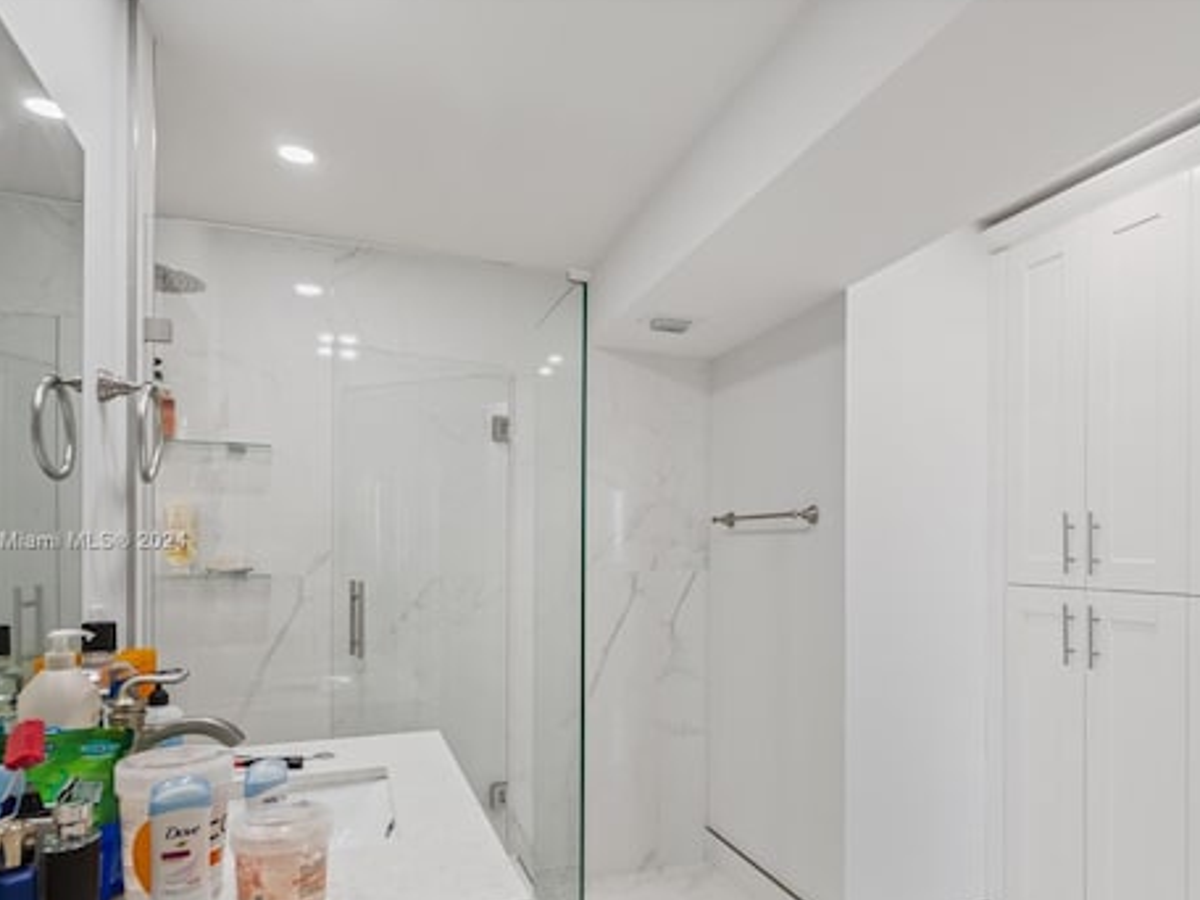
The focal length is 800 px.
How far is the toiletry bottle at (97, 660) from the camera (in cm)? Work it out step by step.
Endpoints: (101, 620), (103, 691)
True span ≈ 10.0 cm
Apparent span = √((103 − 101)² + (691 − 620)²) = 71 px
Depth = focal length × true span / apparent span = 800 × 10.0 / 71 = 112.7 cm
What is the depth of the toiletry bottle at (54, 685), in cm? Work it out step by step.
Endpoints: (61, 628), (62, 729)
True span ≈ 12.6 cm
Apparent span = √((62 − 61)² + (729 − 628)²) = 101 px
Depth = focal length × true span / apparent span = 800 × 12.6 / 101 = 99.8 cm
